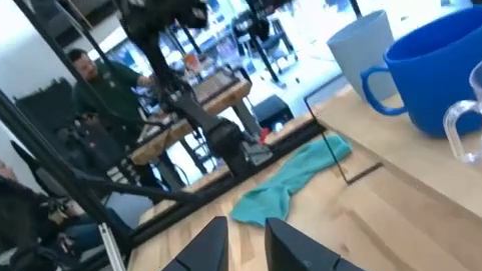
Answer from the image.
Measure how far the handle located at column 392, row 111 is from the gripper's fingertips. Answer in inches. Answer in JSON. Answer: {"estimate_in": 12.4}
Could you estimate how far the royal-blue mug located at column 432, row 59 is from the fingertips of the gripper? Answer in inches. Answer in JSON. Answer: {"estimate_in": 9.9}
